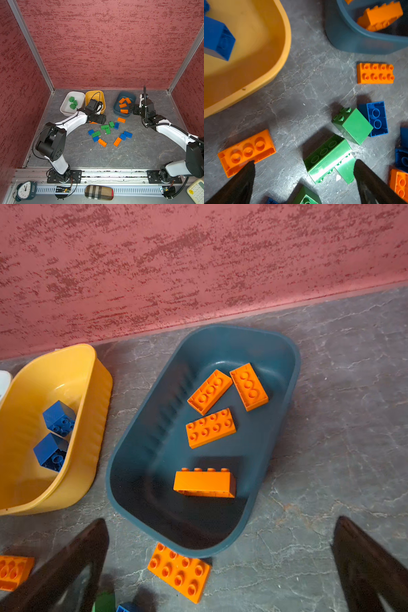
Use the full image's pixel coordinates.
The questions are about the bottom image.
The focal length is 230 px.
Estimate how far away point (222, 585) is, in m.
0.228
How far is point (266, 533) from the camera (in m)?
0.239
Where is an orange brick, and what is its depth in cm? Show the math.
Location: (178, 571)
Opposite edges: (149, 563), (205, 582)
Size in the image = √((205 - 149)² + (582 - 563)²) = 59 px
True size ≈ 6.3 cm
Depth = focal length × true size / size in the image = 230 × 6.3 / 59 = 24.6 cm
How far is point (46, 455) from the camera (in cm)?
32.5
